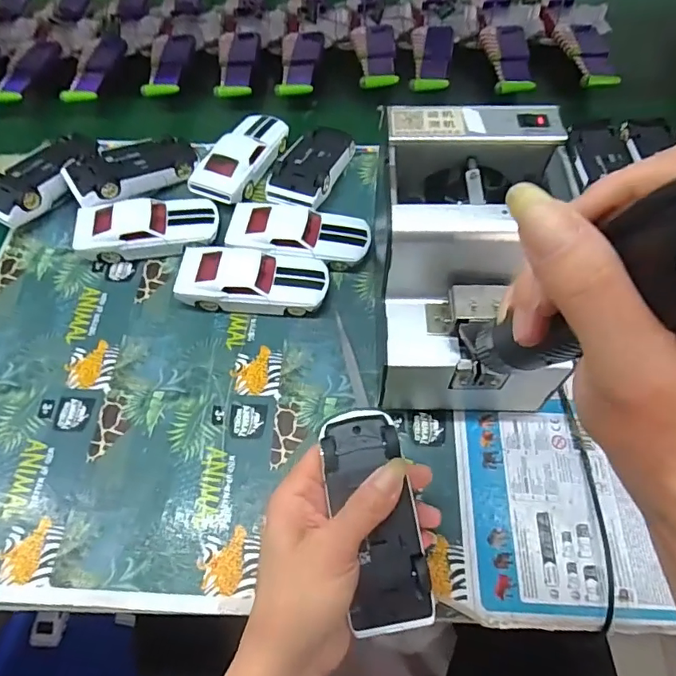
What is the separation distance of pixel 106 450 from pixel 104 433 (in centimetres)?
1.4

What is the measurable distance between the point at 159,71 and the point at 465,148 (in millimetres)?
426

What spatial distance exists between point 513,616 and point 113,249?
434 millimetres

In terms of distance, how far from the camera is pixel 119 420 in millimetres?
396

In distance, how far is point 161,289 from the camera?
1.503 ft

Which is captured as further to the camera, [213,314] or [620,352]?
[213,314]

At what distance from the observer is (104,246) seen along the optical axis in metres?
0.451

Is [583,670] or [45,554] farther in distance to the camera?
[583,670]

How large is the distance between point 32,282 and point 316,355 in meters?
0.281

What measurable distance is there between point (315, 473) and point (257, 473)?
3.11 inches

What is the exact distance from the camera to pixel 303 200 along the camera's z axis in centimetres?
45.8

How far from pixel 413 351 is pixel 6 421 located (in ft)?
1.075

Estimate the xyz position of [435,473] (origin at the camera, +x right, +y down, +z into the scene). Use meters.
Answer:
(0.073, 0.101, 0.369)

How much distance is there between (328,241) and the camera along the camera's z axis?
17.79 inches

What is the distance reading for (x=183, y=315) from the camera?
1.447ft

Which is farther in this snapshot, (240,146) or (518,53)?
(518,53)

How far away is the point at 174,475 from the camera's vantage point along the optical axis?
1.222 ft

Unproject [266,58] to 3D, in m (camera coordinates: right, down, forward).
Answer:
(-0.091, -0.357, 0.631)

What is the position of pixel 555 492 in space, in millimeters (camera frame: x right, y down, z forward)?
(158, 112, 360)

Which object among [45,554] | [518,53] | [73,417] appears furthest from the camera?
[518,53]

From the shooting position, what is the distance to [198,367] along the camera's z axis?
1.364 ft

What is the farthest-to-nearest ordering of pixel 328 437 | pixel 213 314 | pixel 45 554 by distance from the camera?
pixel 213 314
pixel 45 554
pixel 328 437

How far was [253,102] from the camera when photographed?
0.640 meters
